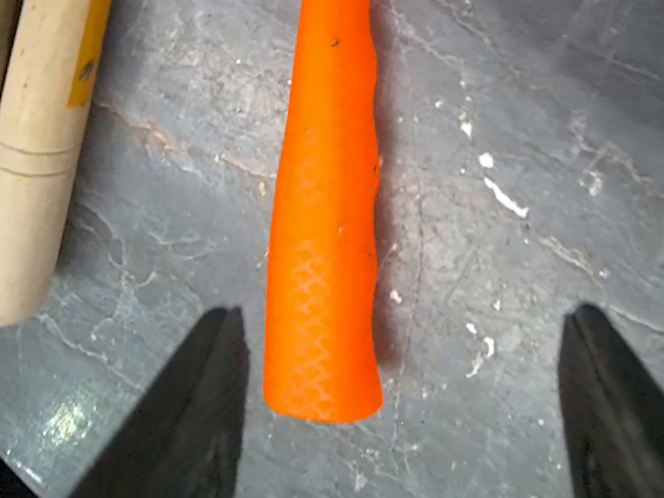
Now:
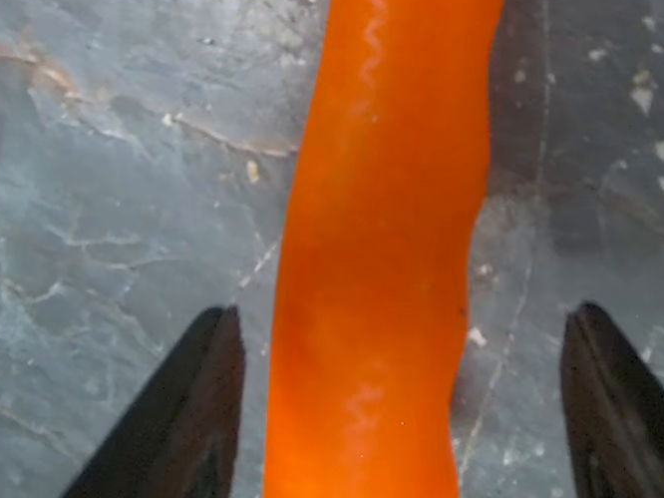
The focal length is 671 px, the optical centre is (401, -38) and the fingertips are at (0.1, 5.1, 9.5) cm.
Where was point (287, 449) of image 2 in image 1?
[278, 367]
